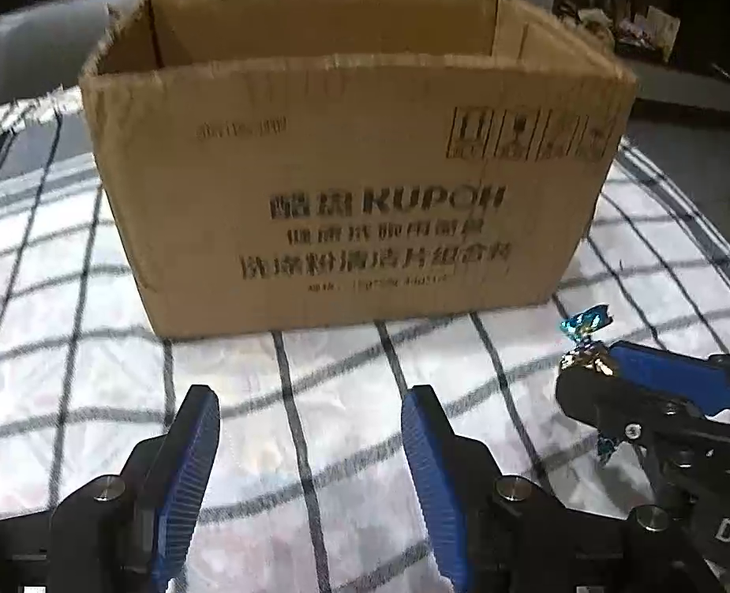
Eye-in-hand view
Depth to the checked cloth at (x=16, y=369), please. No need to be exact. 221 mm
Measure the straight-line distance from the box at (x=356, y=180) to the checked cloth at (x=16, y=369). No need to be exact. 215 mm
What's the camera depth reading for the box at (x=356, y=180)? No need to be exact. 189 mm
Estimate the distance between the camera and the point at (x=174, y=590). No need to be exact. 163 mm
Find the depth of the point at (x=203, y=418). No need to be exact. 107 mm
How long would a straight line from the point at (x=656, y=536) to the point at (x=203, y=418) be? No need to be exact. 101 mm
